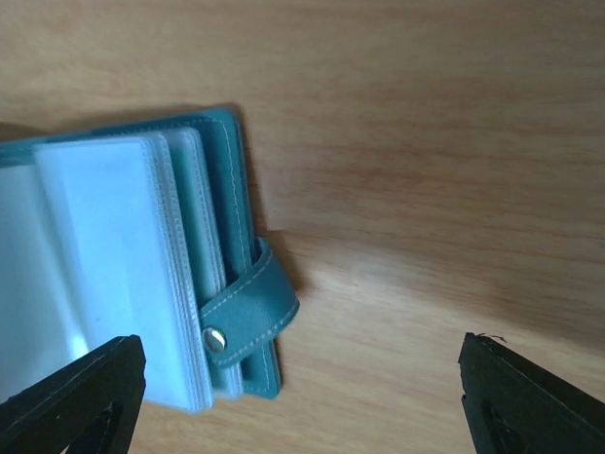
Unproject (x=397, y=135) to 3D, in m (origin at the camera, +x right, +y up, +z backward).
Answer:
(0.026, 0.024, -0.102)

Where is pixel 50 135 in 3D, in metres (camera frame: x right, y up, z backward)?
(-0.095, 0.034, -0.141)

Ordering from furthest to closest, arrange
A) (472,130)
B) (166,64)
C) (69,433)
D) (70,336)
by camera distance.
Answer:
1. (70,336)
2. (166,64)
3. (472,130)
4. (69,433)

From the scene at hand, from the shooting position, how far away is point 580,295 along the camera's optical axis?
3.91 inches

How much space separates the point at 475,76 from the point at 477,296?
5.9cm

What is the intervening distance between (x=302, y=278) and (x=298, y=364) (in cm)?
3.4

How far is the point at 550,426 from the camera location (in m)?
0.064

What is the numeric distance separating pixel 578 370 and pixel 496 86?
0.080 m

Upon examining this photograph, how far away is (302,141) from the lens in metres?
0.111

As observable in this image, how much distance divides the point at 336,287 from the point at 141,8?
105 mm

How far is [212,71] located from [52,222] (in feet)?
0.259

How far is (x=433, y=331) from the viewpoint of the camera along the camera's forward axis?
0.116m

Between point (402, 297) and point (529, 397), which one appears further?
point (402, 297)

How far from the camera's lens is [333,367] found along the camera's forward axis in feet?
0.431

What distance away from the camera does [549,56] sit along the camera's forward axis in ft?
0.283

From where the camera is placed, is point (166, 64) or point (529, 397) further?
point (166, 64)

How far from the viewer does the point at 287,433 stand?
14.8 centimetres

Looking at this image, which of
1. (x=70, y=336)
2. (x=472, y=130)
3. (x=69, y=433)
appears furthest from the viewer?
(x=70, y=336)

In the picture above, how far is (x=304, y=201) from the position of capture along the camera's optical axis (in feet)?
0.383

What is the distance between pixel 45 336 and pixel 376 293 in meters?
0.124

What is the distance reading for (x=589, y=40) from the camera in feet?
0.273

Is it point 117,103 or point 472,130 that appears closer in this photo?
point 472,130

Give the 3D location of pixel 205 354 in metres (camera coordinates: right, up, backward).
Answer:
(-0.032, -0.042, -0.126)
